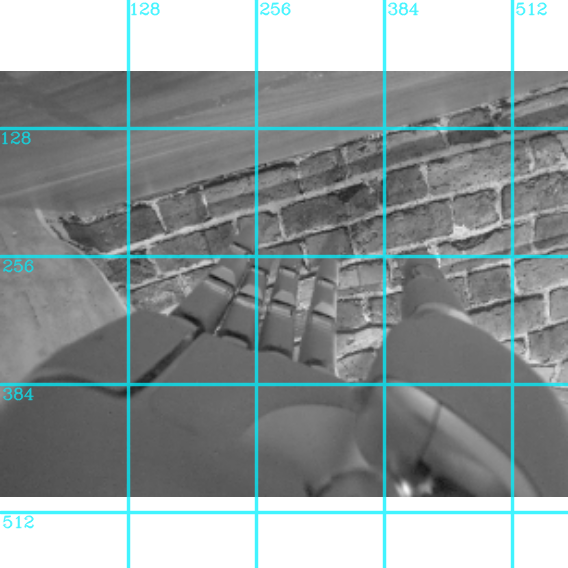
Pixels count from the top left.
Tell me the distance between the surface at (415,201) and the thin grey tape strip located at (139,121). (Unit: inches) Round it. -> 18 inches
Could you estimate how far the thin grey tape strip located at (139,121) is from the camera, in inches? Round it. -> 10 inches
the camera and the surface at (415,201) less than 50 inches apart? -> Yes
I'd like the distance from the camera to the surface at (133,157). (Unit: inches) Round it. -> 13 inches
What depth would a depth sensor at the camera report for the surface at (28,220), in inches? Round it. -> 17 inches
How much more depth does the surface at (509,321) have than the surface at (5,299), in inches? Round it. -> 5 inches
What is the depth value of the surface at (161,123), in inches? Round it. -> 11 inches
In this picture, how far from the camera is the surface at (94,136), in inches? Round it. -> 10 inches
